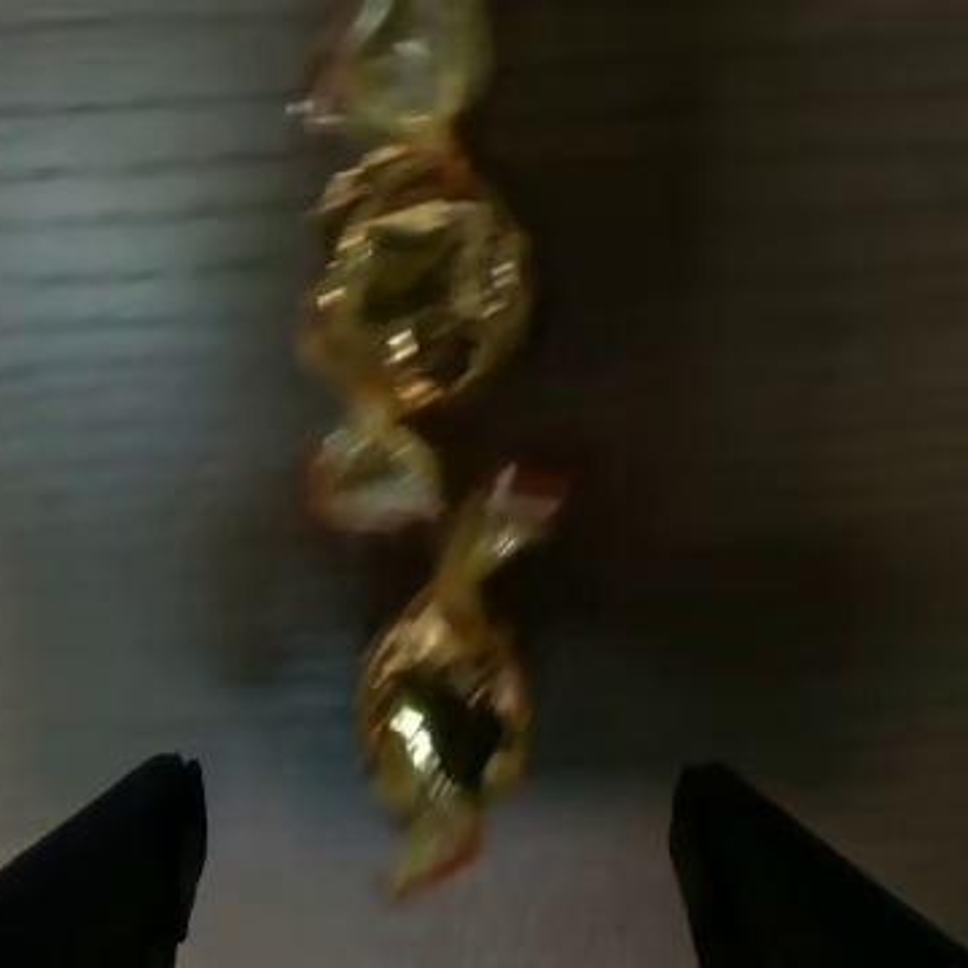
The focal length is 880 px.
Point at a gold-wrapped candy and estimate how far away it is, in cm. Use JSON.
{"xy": [445, 713], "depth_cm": 9.9}
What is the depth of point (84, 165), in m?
0.090
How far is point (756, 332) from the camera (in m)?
0.098
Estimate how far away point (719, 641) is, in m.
0.109
